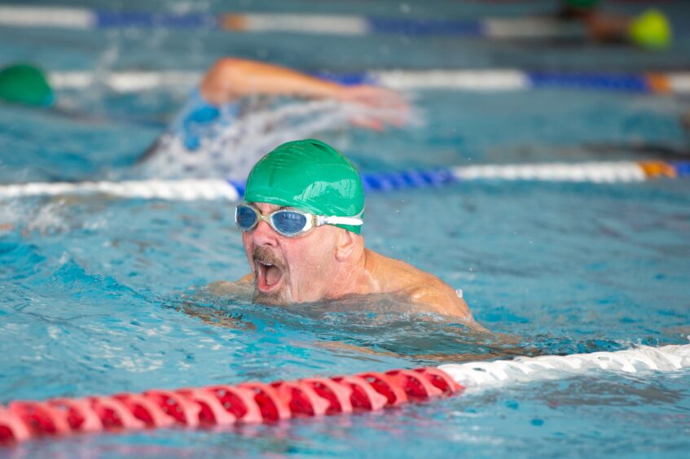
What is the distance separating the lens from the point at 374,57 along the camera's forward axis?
61.0 feet

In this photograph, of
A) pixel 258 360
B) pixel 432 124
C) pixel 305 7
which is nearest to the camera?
pixel 258 360

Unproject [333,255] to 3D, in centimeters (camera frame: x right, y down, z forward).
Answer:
(-3, 8, 613)

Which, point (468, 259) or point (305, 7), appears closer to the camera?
point (468, 259)

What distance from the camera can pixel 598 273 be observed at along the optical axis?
866 centimetres

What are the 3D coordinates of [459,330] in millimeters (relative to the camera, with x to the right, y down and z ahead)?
(323, 287, 6109)

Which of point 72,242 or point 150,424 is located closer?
point 150,424

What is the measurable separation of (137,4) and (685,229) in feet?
39.7

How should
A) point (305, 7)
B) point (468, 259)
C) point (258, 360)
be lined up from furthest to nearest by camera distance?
point (305, 7) → point (468, 259) → point (258, 360)

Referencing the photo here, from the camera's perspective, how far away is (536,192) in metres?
11.4

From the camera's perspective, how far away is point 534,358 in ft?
19.0

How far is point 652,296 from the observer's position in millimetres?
8117

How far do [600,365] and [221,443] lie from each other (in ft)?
5.35

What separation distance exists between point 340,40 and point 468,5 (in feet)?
15.6

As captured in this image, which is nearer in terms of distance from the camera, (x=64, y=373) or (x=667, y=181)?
(x=64, y=373)

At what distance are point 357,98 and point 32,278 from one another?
3113 millimetres

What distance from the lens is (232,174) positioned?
10.6 m

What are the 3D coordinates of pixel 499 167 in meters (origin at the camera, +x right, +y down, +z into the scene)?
(0.86, -0.35, 12.00)

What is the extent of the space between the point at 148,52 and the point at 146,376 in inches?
494

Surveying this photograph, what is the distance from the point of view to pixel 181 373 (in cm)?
535

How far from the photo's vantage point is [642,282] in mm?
8492

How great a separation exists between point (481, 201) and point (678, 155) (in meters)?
3.19

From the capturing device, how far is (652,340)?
6695 mm
